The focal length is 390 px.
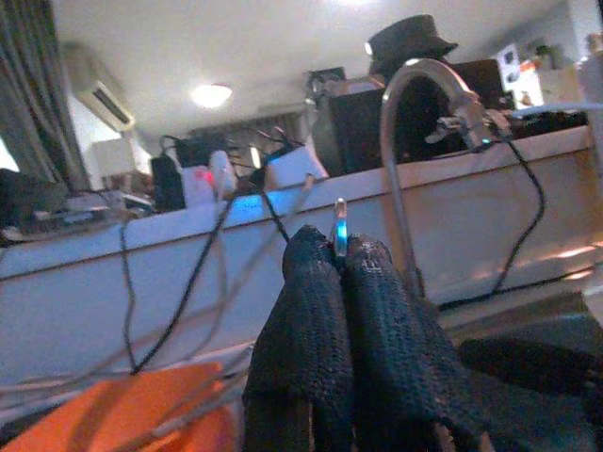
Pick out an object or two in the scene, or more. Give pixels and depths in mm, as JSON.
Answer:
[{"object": "thin metal utensil", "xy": [339, 230], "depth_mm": 90}]

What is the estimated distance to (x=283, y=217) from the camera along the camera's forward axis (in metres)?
0.512

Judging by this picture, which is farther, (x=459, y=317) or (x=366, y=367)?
(x=459, y=317)

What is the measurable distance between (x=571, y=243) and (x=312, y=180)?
466mm

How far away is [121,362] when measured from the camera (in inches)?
18.98

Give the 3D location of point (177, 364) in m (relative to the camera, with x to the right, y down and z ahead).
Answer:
(-0.170, 0.183, 0.506)

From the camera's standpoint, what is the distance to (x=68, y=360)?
1.565 feet

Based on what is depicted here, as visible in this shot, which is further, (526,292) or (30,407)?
(526,292)

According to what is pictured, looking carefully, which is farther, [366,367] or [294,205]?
[294,205]

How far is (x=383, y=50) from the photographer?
717mm

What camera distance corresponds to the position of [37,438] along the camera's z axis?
0.352 m

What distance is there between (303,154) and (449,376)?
465mm

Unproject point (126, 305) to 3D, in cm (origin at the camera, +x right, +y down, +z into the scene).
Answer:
(-23.2, 10.1, 49.2)

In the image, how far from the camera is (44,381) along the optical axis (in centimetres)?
47.0

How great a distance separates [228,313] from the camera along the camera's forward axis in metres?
0.525

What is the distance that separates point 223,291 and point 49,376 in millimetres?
237

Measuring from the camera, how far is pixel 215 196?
557mm

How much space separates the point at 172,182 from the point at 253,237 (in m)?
0.151
